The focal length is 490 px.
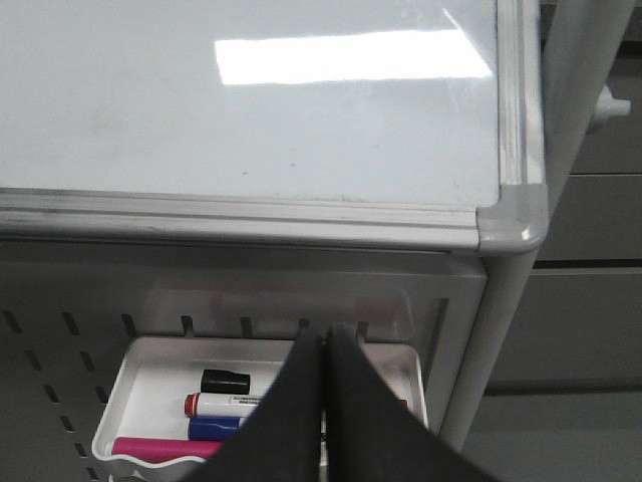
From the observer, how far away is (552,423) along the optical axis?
1091mm

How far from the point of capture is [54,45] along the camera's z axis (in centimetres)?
23.4

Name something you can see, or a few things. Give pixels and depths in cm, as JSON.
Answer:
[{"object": "red-capped marker", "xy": [226, 405], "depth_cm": 32.3}, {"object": "small white tray", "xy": [151, 351], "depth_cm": 34.5}, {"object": "black cap", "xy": [226, 382], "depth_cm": 33.5}, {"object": "grey stand post", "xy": [502, 332], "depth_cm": 31.3}]

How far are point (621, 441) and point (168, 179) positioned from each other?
1.209 m

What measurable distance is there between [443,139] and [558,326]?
866mm

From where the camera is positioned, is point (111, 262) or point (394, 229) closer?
point (394, 229)

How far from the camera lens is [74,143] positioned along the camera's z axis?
0.747 feet

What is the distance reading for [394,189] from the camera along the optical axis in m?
0.226

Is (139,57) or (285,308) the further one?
(285,308)

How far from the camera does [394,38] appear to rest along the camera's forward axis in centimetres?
24.0

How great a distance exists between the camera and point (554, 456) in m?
1.072

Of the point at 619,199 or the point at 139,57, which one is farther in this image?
the point at 619,199

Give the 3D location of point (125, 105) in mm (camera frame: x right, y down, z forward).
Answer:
(-93, -58, 232)

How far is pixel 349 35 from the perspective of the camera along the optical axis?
9.44 inches

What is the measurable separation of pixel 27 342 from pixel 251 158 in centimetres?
24.1

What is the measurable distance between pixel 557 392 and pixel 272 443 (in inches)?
47.75

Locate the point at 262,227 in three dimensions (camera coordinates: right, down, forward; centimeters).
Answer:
(-2.8, -0.1, 22.2)

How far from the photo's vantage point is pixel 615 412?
109.0 centimetres
